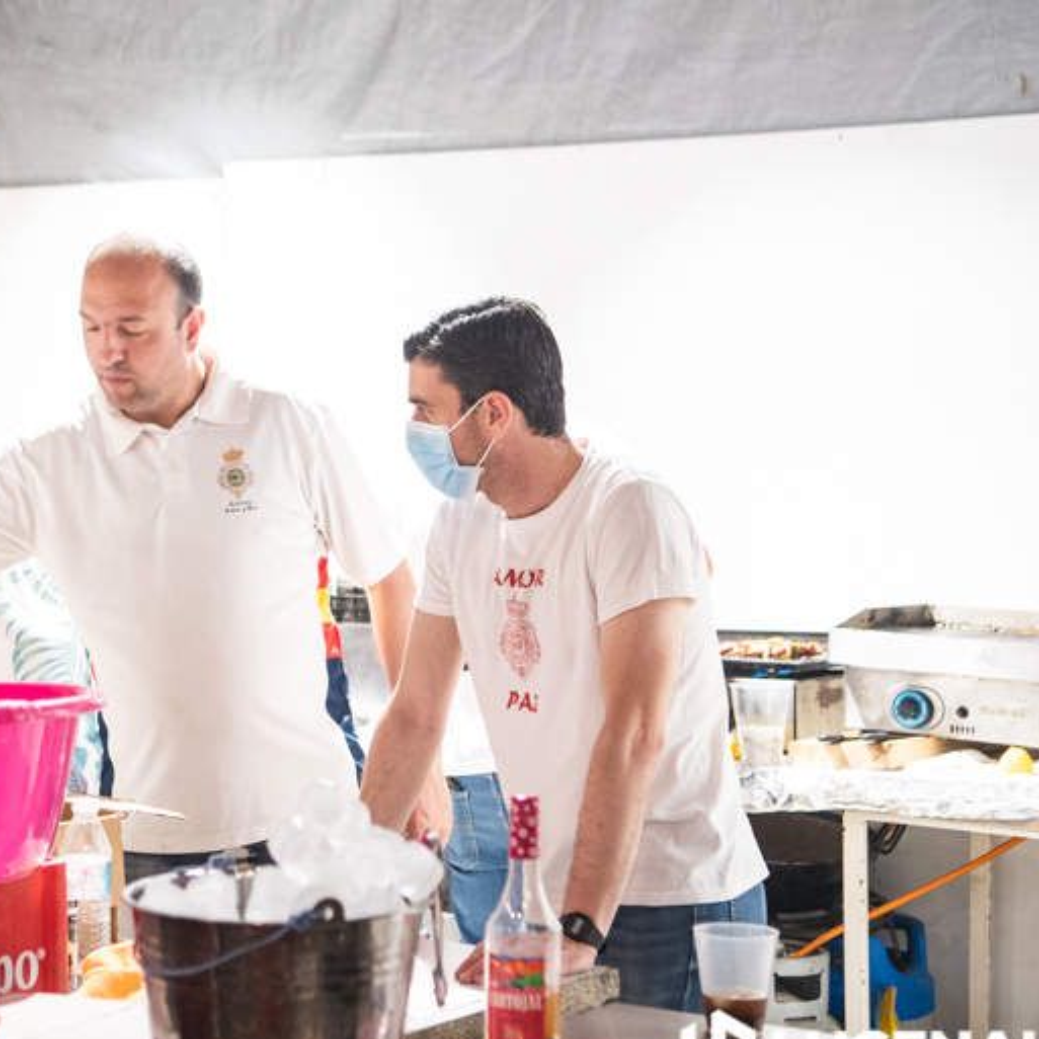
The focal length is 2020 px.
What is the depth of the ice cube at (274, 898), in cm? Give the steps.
Opposite edges: (245, 901), (315, 901)
Physical size ≈ 5.7 cm
Apparent size = 315 - 245 = 70 px
Distance from the camera = focal length × physical size / apparent size = 2020 × 5.7 / 70 = 164.5 cm
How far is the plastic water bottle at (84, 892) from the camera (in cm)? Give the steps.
Opposite edges: (83, 799), (75, 984)
Physical size ≈ 21.9 cm
Apparent size = √((83 - 75)² + (984 - 799)²) = 185 px
Distance from the camera = focal length × physical size / apparent size = 2020 × 21.9 / 185 = 239.1 cm
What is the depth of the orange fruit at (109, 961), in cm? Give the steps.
Opposite edges: (79, 972), (139, 966)
Physical size ≈ 6.7 cm
Apparent size = √((139 - 79)² + (972 - 966)²) = 60 px
Distance from the camera = focal length × physical size / apparent size = 2020 × 6.7 / 60 = 225.6 cm
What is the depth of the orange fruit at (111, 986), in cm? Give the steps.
Opposite edges: (81, 984), (143, 984)
Physical size ≈ 6.3 cm
Apparent size = 143 - 81 = 62 px
Distance from the camera = focal length × physical size / apparent size = 2020 × 6.3 / 62 = 205.3 cm
